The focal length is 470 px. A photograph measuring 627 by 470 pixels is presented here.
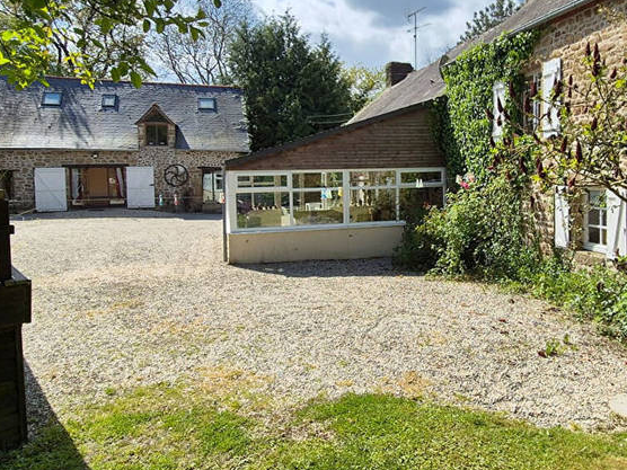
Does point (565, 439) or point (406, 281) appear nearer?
point (565, 439)

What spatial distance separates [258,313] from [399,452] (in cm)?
422

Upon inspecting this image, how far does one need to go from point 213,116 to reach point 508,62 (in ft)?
62.9

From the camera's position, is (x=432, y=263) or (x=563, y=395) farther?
(x=432, y=263)

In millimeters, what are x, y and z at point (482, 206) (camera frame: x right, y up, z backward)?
(3582, 617, -9422)

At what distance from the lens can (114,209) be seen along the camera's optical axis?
24.5 m

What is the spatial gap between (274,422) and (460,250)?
643 centimetres

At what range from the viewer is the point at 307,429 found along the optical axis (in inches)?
161

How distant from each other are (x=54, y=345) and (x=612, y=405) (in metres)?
6.33

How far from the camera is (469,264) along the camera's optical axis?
31.8 ft

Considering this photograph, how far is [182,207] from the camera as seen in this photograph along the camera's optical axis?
24553 millimetres

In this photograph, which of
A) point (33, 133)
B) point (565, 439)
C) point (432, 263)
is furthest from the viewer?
point (33, 133)

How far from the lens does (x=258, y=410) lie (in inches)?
176

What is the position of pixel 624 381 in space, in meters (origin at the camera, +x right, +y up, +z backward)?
(3.19, -1.49, -4.53)

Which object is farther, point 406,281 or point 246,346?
point 406,281

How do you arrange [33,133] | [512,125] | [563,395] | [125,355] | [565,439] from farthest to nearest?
[33,133] → [512,125] → [125,355] → [563,395] → [565,439]

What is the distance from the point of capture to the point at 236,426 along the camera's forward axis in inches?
166

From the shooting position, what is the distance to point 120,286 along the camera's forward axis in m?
9.54

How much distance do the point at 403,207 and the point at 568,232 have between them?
4.71 metres

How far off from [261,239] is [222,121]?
1549cm

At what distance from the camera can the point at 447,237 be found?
9745 millimetres

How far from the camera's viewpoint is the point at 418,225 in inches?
425

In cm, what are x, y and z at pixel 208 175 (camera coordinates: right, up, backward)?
(-503, 315, -2448)
